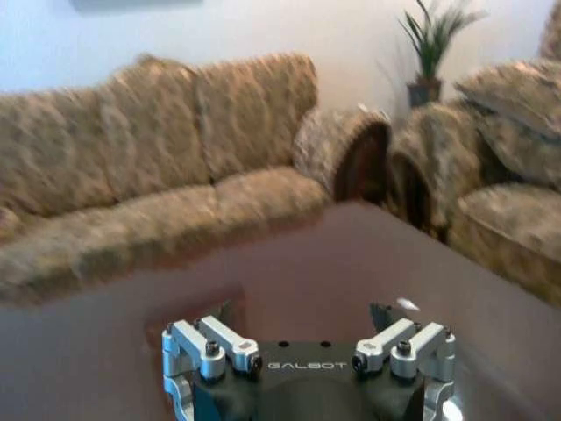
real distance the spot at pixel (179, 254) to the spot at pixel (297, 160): 1.0m
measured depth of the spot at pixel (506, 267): 0.9m
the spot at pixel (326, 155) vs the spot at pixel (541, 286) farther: the spot at pixel (326, 155)
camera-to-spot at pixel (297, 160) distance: 1.7m
